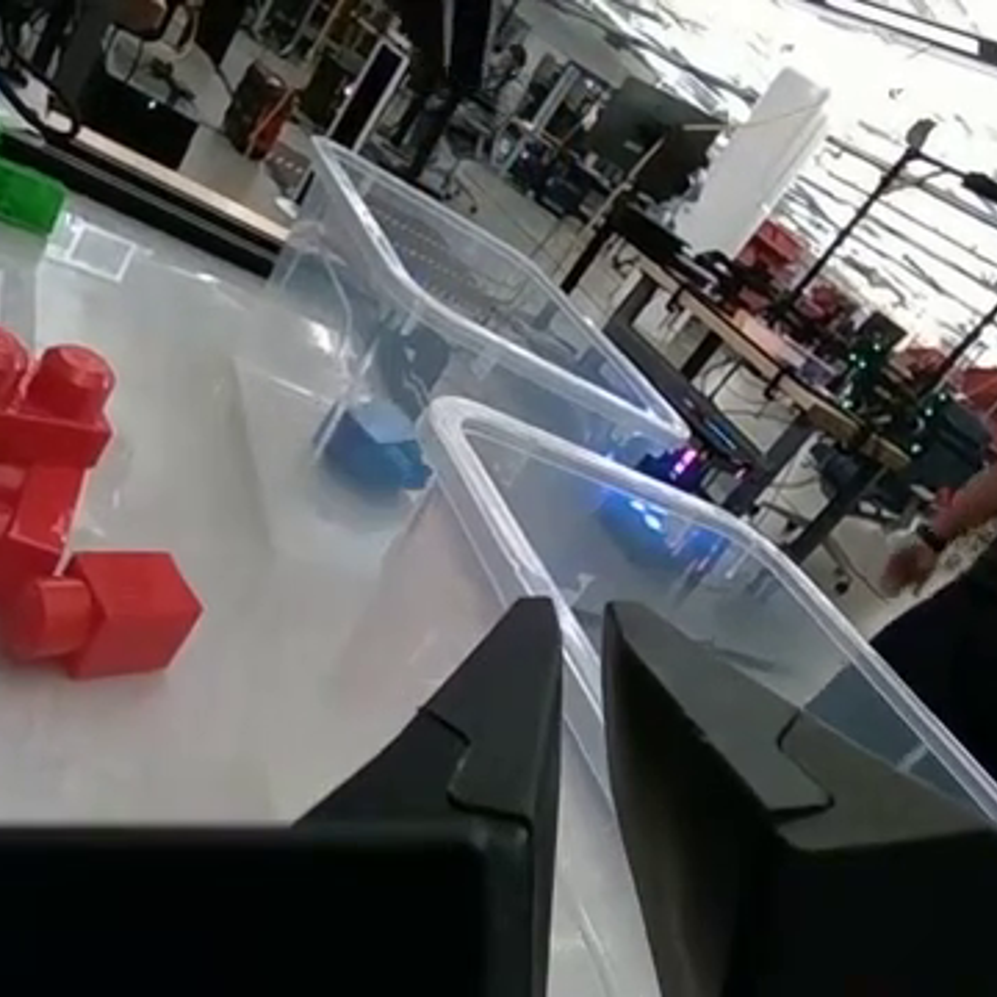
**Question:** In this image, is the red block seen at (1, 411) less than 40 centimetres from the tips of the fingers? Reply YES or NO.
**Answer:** YES

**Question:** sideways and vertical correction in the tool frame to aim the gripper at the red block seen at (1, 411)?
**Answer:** left: 18.3 centimetres, down: 2.6 centimetres

